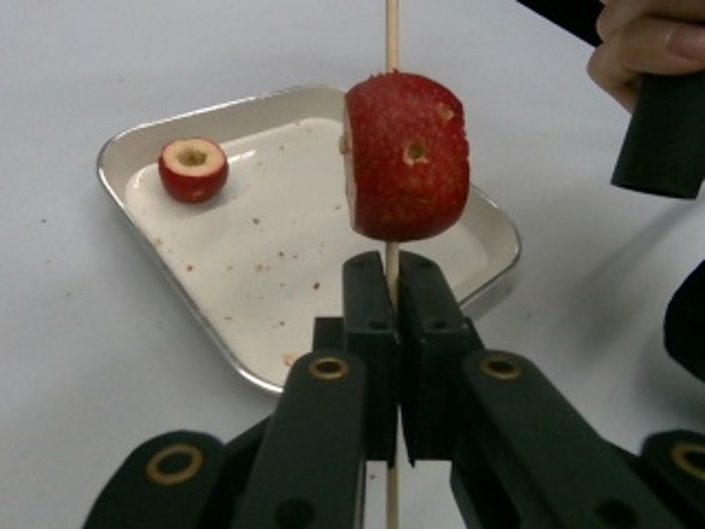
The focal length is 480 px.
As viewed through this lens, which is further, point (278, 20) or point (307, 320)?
point (278, 20)

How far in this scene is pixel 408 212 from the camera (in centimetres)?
7.3

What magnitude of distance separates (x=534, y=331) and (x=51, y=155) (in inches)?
9.13

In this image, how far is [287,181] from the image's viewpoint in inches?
9.19

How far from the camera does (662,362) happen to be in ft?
0.724

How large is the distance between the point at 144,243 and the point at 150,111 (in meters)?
0.107

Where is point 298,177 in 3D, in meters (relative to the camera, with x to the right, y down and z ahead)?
(-0.027, -0.044, 0.238)

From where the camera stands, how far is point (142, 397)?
15.3 centimetres

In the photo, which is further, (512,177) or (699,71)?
(512,177)

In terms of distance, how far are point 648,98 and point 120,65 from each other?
26.2 centimetres

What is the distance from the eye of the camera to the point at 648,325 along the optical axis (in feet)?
0.771

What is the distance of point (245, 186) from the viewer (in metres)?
0.224

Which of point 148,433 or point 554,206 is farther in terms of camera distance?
point 554,206

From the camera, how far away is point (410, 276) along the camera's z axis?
8.2cm

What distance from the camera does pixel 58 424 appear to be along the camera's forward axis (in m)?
0.142

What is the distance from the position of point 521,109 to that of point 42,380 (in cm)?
33.6

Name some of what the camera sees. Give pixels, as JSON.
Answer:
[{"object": "metal tray", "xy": [199, 325]}, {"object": "thin wooden skewer", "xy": [391, 34]}]

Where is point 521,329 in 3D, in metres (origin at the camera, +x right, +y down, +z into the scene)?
(0.074, 0.029, 0.213)
